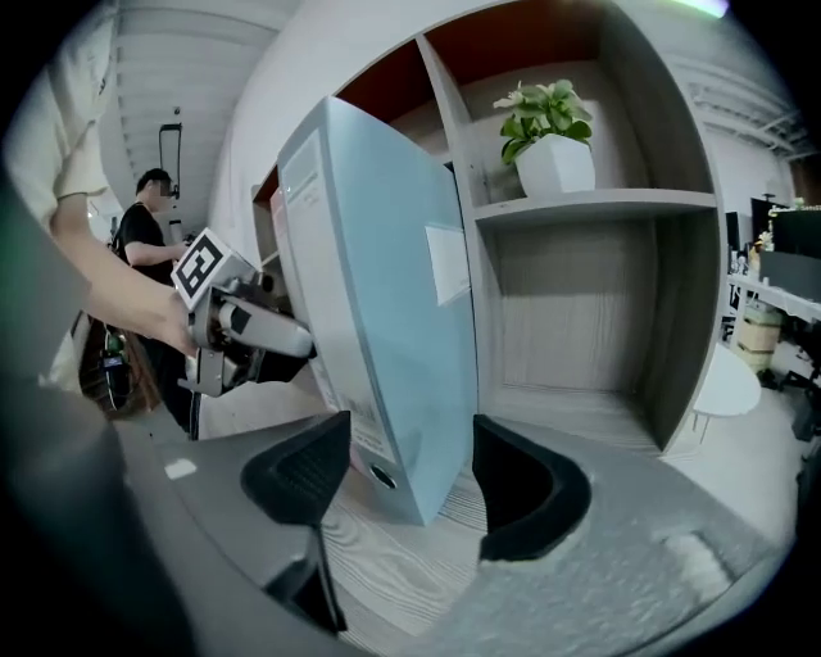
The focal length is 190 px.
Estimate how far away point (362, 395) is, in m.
0.10
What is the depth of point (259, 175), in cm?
63.1
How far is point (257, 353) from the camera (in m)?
0.19
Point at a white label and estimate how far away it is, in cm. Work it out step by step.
Position in the image: (445, 243)
Opposite edges: (444, 228), (455, 297)
Span in pixels = sqrt((455 - 444)^2 + (297 - 228)^2) = 70 px
Physical span ≈ 5.8 cm
Distance = focal length * physical span / span in pixels = 190 * 5.8 / 70 = 15.7 cm
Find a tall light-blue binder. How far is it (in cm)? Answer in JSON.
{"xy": [372, 205], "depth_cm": 8.8}
